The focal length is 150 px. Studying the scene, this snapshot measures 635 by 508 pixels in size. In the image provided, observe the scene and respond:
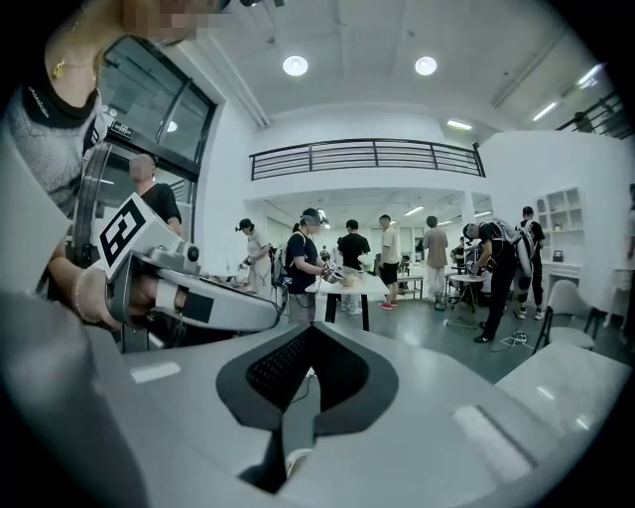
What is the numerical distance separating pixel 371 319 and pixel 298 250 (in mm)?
1575

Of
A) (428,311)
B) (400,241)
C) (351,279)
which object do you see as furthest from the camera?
(400,241)

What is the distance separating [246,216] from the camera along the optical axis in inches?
135.13

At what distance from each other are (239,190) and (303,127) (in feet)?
7.525

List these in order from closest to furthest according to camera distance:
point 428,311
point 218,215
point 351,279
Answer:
1. point 351,279
2. point 428,311
3. point 218,215

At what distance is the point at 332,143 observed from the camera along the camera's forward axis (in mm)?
3053

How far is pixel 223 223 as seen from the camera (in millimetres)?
2694

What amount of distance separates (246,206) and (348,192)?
2436mm

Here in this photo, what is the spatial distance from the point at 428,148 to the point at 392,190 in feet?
5.030

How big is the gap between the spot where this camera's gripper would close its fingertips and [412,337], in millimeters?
1981

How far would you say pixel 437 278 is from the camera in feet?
7.159

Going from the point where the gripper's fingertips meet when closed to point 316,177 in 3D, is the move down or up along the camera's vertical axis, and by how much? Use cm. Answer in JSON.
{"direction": "up", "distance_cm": 161.4}

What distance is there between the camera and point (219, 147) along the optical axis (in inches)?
93.15

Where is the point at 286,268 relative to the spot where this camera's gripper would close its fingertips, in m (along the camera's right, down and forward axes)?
(-0.238, 0.114, 1.246)

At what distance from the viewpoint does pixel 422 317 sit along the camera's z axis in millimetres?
1847

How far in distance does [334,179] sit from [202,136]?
9.932 ft

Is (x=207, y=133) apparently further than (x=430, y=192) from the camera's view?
No

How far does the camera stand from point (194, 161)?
2312 millimetres

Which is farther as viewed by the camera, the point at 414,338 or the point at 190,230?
the point at 190,230

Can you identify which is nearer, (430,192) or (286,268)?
(286,268)

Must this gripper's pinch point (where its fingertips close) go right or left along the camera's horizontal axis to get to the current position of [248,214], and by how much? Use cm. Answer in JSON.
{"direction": "left", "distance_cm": 159.8}

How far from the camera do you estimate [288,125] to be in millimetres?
3308

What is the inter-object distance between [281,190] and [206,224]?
1684 millimetres

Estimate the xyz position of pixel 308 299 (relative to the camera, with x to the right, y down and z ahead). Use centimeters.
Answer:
(-4.7, 45.4, 135.2)

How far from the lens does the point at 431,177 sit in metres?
2.500

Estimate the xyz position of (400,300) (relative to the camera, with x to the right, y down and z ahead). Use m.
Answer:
(1.754, 1.008, 2.699)

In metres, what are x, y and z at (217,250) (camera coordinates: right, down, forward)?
(-1.781, 0.009, 2.544)
